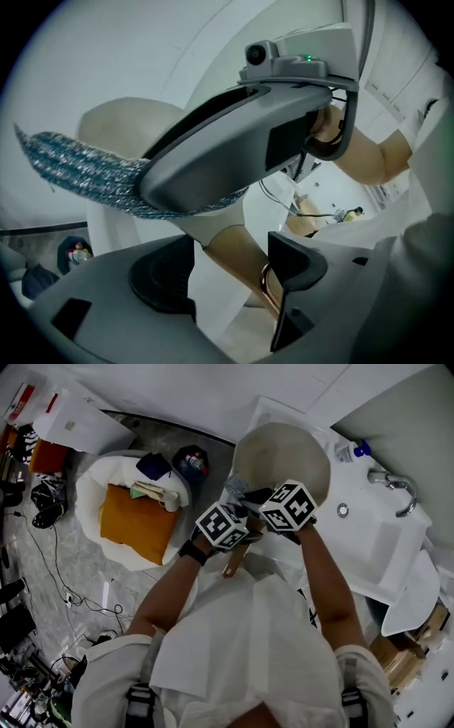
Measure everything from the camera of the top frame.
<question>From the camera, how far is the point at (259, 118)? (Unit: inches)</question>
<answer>1.8</answer>
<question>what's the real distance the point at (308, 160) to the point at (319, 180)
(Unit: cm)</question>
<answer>422.2</answer>
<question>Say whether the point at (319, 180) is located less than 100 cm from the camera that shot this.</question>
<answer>no</answer>
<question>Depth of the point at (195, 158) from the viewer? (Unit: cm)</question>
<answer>4.6</answer>
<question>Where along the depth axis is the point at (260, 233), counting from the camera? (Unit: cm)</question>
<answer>34.1</answer>
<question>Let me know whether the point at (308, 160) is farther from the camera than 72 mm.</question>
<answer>yes</answer>
